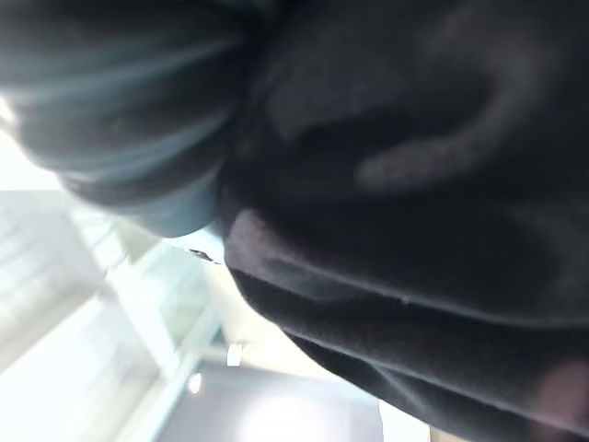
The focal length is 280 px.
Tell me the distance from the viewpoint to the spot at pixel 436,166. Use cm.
6.5 cm.
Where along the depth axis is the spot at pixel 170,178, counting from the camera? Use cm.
7.0 cm.
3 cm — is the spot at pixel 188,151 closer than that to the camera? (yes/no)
No.
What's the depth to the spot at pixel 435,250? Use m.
0.063 m.
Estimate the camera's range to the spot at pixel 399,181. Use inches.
2.7 in.
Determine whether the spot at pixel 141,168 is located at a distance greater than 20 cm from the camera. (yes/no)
No.
